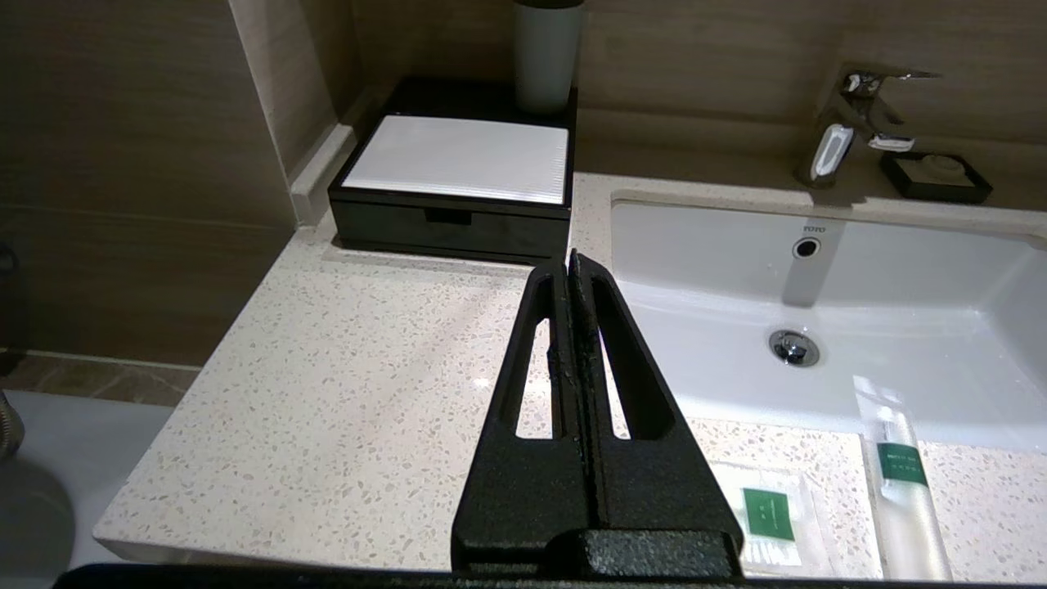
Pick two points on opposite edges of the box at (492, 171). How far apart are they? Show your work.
Actual size ≈ 21.1 cm
Endpoints: (349, 159), (572, 179)
Apparent size = √((572 - 349)² + (179 - 159)²) = 224 px
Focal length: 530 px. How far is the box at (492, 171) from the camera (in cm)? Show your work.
Depth = focal length × actual size / apparent size = 530 × 21.1 / 224 = 49.9 cm
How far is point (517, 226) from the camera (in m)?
0.47
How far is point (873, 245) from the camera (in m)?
0.61
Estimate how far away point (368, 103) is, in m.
0.64
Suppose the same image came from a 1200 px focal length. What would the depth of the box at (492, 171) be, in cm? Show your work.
Depth = focal length × actual size / apparent size = 1200 × 21.1 / 224 = 113.0 cm
